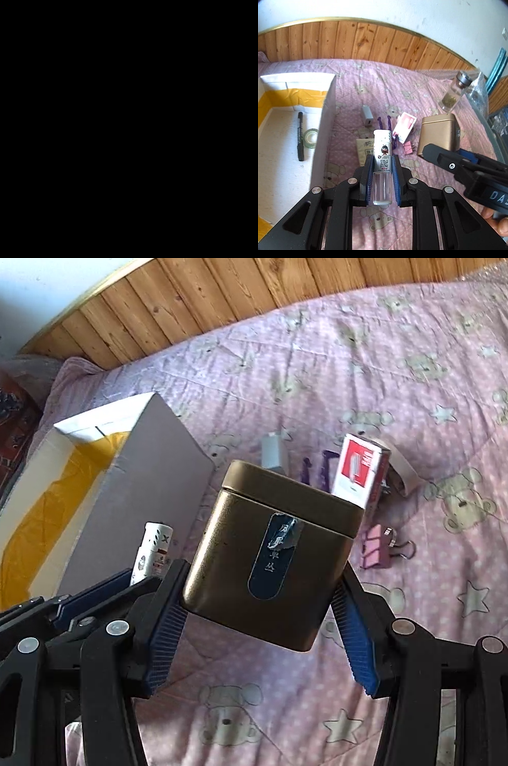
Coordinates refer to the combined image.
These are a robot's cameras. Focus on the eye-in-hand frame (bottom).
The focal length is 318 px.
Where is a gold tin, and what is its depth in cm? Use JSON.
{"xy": [276, 563], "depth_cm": 9.4}
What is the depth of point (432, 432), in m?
0.272
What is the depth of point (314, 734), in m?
0.170
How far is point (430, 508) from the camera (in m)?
0.233
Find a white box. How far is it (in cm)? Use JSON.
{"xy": [156, 464], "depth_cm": 28.2}
